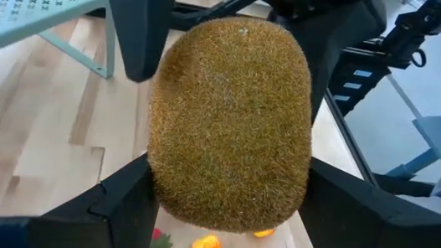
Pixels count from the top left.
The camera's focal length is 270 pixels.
For a two-finger grasp, how wide is the kiwi at [229, 120] (cm)? A rough figure will do.
Answer: 5 cm
